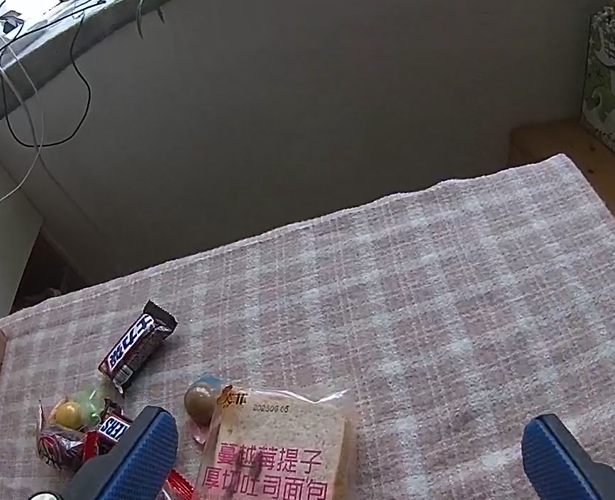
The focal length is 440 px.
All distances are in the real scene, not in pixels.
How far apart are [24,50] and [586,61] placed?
39.78 inches

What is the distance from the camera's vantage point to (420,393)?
0.835 feet

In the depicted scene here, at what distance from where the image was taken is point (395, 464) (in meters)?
0.23

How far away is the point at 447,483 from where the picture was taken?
0.697 feet

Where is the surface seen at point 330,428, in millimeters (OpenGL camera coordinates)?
(12, -94, -218)

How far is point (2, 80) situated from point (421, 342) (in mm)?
765

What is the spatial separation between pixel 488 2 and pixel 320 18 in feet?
0.89

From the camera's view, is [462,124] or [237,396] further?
[462,124]

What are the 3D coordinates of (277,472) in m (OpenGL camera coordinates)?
(-0.017, -0.116, -0.208)

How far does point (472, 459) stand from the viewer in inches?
8.56

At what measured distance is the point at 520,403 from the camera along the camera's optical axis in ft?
0.76

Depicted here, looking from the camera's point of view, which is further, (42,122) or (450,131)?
(450,131)

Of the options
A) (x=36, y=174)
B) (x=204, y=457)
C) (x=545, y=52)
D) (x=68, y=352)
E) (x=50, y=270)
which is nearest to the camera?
(x=204, y=457)

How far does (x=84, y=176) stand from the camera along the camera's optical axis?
28.88 inches

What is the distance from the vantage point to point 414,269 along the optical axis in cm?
31.8

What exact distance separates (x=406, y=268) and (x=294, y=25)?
1.526 feet

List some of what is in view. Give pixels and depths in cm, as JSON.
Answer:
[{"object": "checked cloth", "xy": [484, 299], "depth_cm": 28.5}, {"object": "bagged toast", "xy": [271, 491], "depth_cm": 20.3}]

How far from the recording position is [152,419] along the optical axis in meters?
0.10
